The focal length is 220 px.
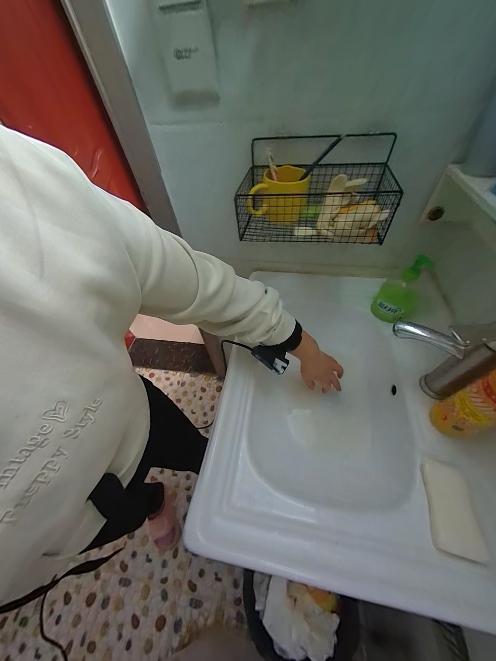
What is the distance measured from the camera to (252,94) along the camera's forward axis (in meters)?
0.479

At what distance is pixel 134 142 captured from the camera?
0.456m

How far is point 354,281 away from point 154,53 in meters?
0.600

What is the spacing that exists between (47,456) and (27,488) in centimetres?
2.2

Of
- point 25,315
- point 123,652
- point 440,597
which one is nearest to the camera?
point 25,315

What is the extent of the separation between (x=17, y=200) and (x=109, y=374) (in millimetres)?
139

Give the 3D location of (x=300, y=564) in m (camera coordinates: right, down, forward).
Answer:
(0.070, 0.312, 0.291)

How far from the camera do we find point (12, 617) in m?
0.835

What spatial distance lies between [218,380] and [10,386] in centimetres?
122.3

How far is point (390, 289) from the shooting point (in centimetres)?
55.5

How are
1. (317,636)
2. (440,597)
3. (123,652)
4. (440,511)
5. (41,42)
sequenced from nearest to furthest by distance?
(440,597) → (440,511) → (41,42) → (317,636) → (123,652)

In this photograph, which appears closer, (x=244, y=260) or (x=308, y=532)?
(x=308, y=532)

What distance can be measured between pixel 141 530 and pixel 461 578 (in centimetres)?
112.6

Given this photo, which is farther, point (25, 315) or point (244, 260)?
point (244, 260)

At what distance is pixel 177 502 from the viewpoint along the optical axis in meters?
0.998

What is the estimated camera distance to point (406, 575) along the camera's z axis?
0.931 ft

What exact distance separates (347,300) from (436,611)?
0.545 metres

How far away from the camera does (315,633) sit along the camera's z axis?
0.501 meters

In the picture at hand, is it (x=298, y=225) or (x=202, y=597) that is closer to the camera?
(x=298, y=225)

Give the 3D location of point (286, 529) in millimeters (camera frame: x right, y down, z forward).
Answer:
(57, 297, 326)

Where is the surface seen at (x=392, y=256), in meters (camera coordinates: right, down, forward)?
(0.373, -0.191, 0.565)

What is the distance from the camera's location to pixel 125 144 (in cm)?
46.1

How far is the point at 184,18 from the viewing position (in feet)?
1.028
